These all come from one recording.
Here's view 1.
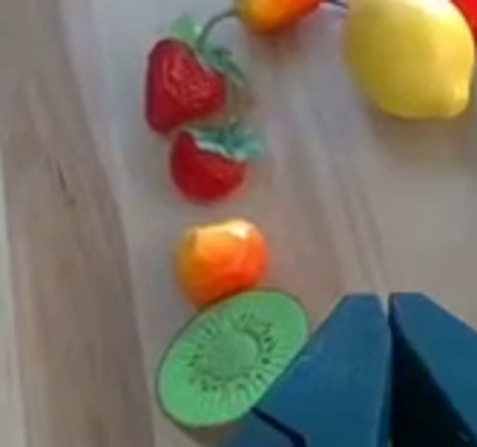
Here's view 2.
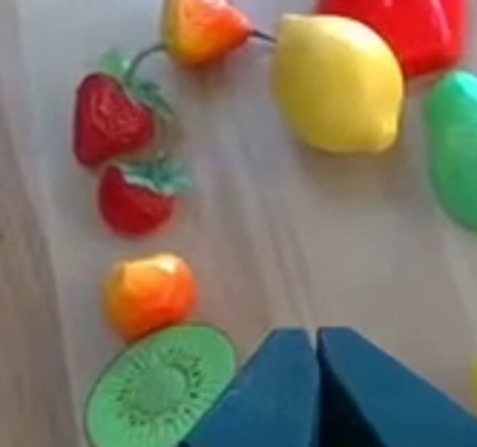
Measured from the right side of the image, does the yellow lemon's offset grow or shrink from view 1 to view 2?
grow
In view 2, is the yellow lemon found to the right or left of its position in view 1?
left
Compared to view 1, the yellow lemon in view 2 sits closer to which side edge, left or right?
left
